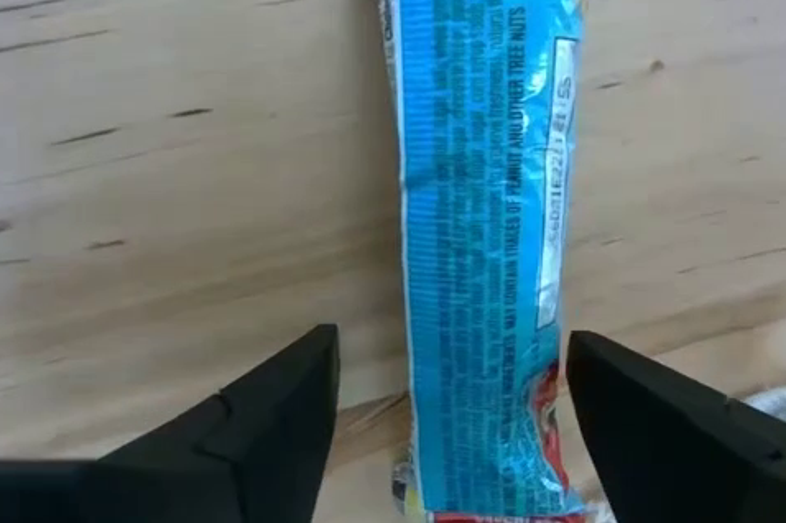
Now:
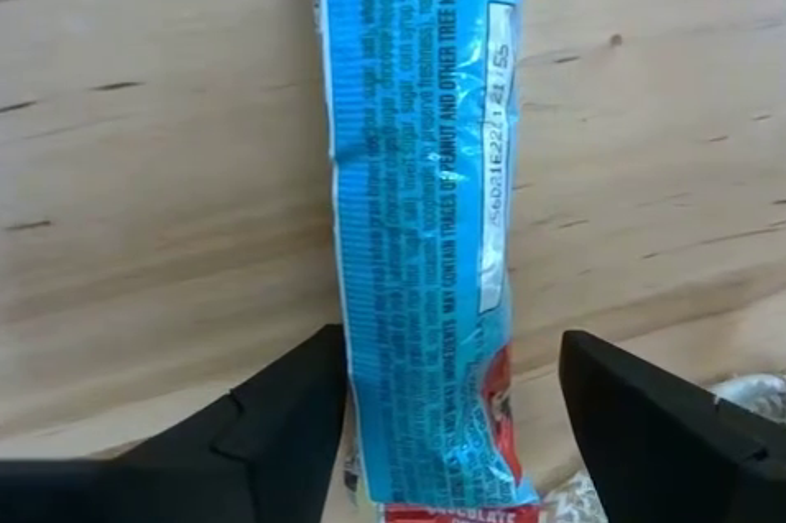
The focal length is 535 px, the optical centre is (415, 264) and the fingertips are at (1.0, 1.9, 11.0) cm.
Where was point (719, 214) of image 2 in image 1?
[752, 231]
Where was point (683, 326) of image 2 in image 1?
[718, 339]
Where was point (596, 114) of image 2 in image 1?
[635, 137]
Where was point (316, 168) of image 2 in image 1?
[373, 191]
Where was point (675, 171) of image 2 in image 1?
[710, 191]
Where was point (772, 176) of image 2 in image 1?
out of view
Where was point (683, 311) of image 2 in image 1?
[718, 325]
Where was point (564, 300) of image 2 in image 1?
[605, 314]
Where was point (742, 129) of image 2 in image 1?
[775, 149]
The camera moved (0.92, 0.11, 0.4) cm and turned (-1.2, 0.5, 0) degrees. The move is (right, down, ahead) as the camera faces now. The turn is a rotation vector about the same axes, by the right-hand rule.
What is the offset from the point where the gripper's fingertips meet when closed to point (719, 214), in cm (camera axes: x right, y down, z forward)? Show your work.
Match in image 1: (752, 231)
Lens distortion: small
Without the rotation = (752, 231) rotated by (1.2, -0.5, 0) degrees = (746, 220)
Shift in x = 746 - 719 = 27 px
Pixels from centre = 746 - 415 = 331 px
Depth = (focal length * move right - pixels from centre * move ahead) / shift = (535 * 0.92 - 331 * 0.4) / 27 = (492.2 - 132.4) / 27 = 359.8 / 27 = 13.3 cm
Right of the camera = (x - centre x) * depth / focal length = (719 - 415) * 13.3 / 535 = 7.6 cm
Down from the camera = (y - centre y) * depth / focal length = (214 - 264) * 13.3 / 535 = -1.2 cm
Offset = (right, down, depth) - fingertips = (7.6, -1.2, 13.3) - (1.0, 1.9, 11.0) = (6.6, -3.1, 2.3) cm
Is that point where the fingertips would close? no
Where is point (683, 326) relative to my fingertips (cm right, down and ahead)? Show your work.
Match in image 1: (718, 339)
Lens distortion: small
Without the rotation = (718, 339) rotated by (1.2, -0.5, 0) degrees = (711, 327)
Shift in x = 711 - 683 = 28 px
Pixels from centre = 711 - 415 = 296 px
Depth = (focal length * move right - pixels from centre * move ahead) / shift = (535 * 0.92 - 296 * 0.4) / 28 = (492.2 - 118.4) / 28 = 373.8 / 28 = 13.3 cm
Right of the camera = (x - centre x) * depth / focal length = (683 - 415) * 13.3 / 535 = 6.7 cm
Down from the camera = (y - centre y) * depth / focal length = (326 - 264) * 13.3 / 535 = 1.5 cm
Offset = (right, down, depth) - fingertips = (6.7, 1.5, 13.3) - (1.0, 1.9, 11.0) = (5.7, -0.4, 2.3) cm
Is that point where the fingertips would close? no
